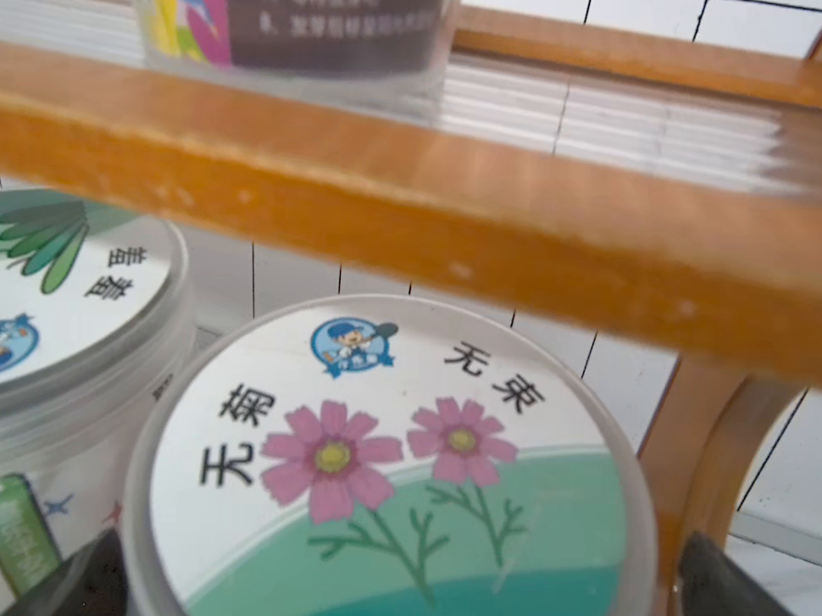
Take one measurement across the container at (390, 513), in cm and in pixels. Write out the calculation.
Physical span ≈ 7.7 cm
Edge pixels: (125, 530), (653, 525)
Apparent span = sqrt((653 - 125)^2 + (530 - 525)^2) = 528 px
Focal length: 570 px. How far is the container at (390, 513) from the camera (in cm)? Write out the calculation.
Distance from the camera = focal length * physical span / apparent span = 570 * 7.7 / 528 = 8.3 cm
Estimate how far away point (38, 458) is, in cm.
10.6
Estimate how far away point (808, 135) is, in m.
0.096
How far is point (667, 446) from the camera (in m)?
0.151
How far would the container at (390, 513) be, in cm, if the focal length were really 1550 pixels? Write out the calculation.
Distance from the camera = focal length * physical span / apparent span = 1550 * 7.7 / 528 = 22.6 cm
